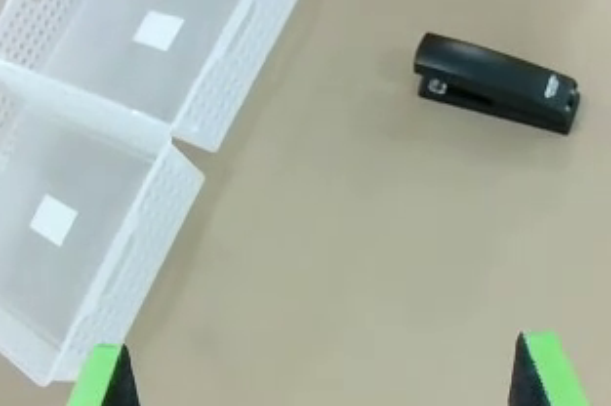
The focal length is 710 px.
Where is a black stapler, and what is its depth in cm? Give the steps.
Pixel: (471, 77)
Edge pixels: (414, 61), (578, 105)
Apparent span = √((578 - 414)² + (105 - 61)²) = 170 px
Actual span ≈ 11.8 cm
Depth = focal length · actual span / apparent span = 710 · 11.8 / 170 = 49.3 cm
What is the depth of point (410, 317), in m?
0.47
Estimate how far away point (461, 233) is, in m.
0.48
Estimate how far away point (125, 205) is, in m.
0.60
